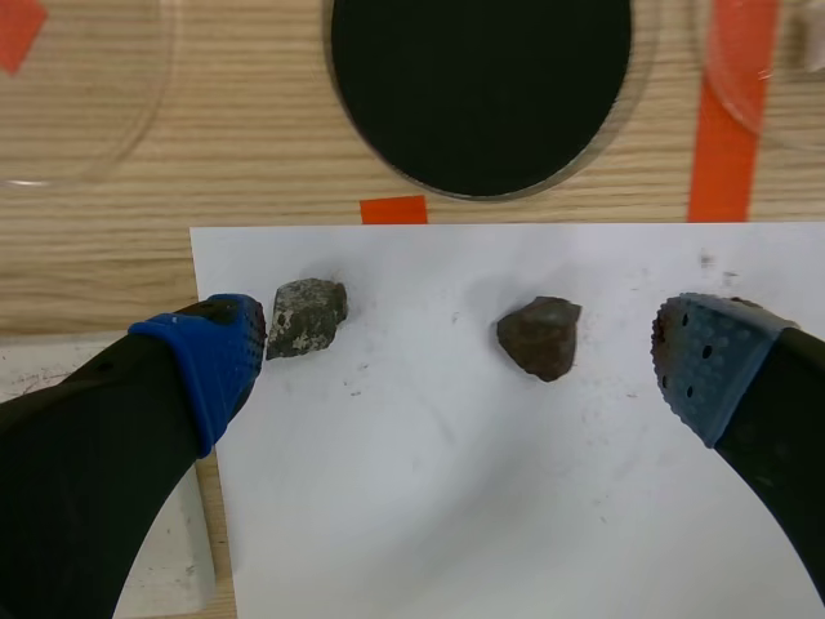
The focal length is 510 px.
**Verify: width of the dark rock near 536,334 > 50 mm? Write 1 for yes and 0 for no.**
0

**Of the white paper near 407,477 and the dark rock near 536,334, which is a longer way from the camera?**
the white paper

